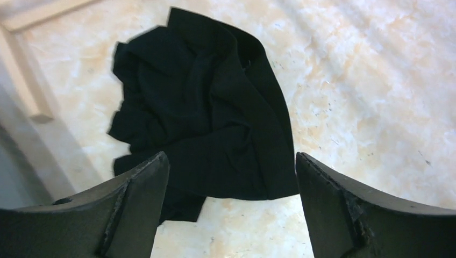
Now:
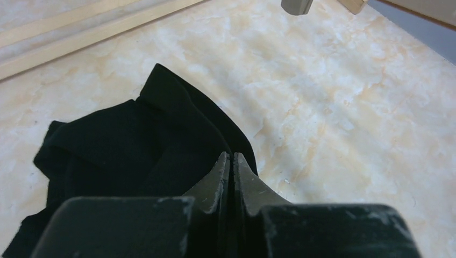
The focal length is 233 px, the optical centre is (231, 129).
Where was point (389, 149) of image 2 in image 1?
[409, 67]
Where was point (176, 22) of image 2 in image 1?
out of view
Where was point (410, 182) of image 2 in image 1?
[423, 92]
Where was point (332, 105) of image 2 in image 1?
[367, 30]
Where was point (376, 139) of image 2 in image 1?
[400, 59]
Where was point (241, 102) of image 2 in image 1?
[294, 23]
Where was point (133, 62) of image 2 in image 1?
out of view
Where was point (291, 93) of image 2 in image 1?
[334, 18]
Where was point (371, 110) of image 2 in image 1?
[399, 37]
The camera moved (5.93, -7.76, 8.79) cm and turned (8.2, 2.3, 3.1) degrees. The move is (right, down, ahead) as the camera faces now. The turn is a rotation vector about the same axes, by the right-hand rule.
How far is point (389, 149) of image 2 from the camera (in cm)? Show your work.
Same point in image 1: (409, 67)
Lens distortion: small
With the camera's turn undone = (409, 67) rotated by (-8.2, -2.3, -3.1) degrees = (387, 94)
Disparity in y = 94 - 149 = -55 px
Pixels from centre = 94 - 129 = -35 px
Depth = (focal length · move down - pixels from centre · move ahead) / disparity = (233 · (-7.76) - (-35) · 8.79) / (-55) = (-1808.08 - (-307.65)) / (-55) = -1500.43 / (-55) = 27.3 cm
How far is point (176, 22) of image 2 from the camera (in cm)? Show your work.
Same point in image 1: out of view, so can't triangulate
Estimated depth ≈ 30.8 cm
